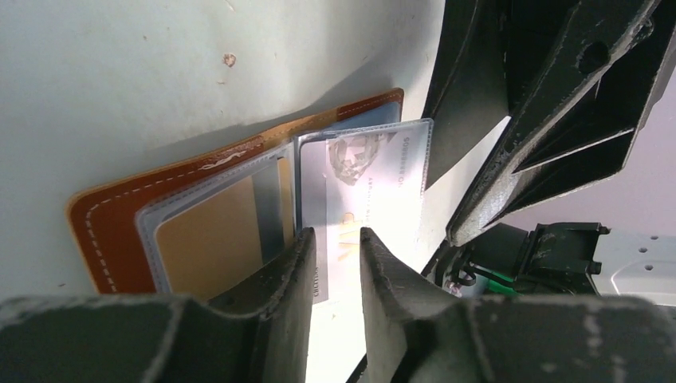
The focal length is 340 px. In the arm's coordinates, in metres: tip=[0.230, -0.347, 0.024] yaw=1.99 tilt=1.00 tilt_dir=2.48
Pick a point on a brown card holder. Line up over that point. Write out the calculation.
Brown card holder: at (102, 209)
Where the gripper would land: (329, 230)
Offset right in the image ≈ -0.076 m
Offset up in the image ≈ 0.044 m
Image right, in the arm's axes = (cos(yaw), sin(yaw)) = (cos(1.99), sin(1.99)) = (-0.407, 0.913)
Image up, in the arm's axes = (-sin(yaw), cos(yaw)) = (-0.913, -0.407)
Move = offset right × image right + offset up × image up = -0.076 × (-0.407, 0.913) + 0.044 × (-0.913, -0.407) = (-0.009, -0.087) m
New position = tip + move = (0.230, -0.347) + (-0.009, -0.087) = (0.221, -0.434) m
Length of the move = √((-0.009)² + (-0.087)²) = 0.087 m
Lined up to begin with (within 0.02 m)? 0.087 ≥ 0.02, so no
